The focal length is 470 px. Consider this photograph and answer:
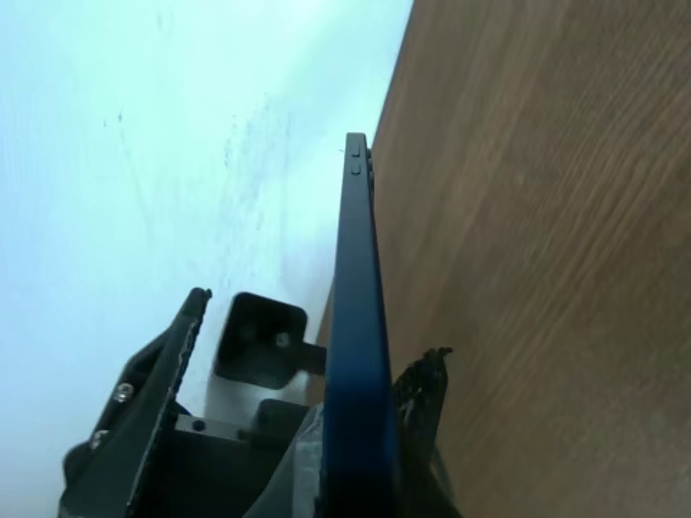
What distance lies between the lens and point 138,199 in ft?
1.262

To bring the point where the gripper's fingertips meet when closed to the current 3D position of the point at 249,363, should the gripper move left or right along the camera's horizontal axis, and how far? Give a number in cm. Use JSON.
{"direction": "left", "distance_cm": 5.3}

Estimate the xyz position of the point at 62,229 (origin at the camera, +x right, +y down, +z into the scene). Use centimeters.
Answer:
(-21.9, -2.3, 36.9)

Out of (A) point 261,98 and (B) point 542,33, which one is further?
(A) point 261,98

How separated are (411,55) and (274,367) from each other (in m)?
0.304

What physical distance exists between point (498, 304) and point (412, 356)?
0.128 metres

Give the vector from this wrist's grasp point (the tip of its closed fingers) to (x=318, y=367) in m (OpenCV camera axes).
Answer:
(-0.018, 0.025, 0.163)

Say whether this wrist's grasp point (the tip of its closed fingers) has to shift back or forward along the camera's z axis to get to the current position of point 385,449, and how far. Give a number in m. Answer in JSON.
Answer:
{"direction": "back", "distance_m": 0.023}

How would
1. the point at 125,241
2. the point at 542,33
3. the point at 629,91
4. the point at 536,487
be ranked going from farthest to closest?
the point at 125,241
the point at 536,487
the point at 542,33
the point at 629,91

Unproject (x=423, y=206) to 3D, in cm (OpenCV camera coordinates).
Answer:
(7.1, -4.8, 42.0)

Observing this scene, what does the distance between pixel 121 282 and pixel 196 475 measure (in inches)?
10.97

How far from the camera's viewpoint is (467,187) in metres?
0.375

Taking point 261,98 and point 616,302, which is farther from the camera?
point 261,98

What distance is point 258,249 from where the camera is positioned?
481 mm

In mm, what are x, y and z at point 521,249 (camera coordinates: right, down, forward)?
(130, -7, 338)

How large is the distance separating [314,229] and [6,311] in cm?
27.9

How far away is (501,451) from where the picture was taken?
1.237ft

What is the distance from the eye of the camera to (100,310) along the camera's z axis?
16.92 inches

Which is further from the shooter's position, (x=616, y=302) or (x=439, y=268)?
(x=439, y=268)

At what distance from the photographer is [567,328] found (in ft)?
1.030

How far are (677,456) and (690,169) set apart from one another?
16.6 cm

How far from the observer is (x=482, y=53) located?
34.6 cm

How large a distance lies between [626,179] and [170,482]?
285mm

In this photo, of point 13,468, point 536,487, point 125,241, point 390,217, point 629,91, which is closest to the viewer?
point 629,91

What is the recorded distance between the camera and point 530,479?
357 mm

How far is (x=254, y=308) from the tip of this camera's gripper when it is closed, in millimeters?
172

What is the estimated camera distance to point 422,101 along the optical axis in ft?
1.332
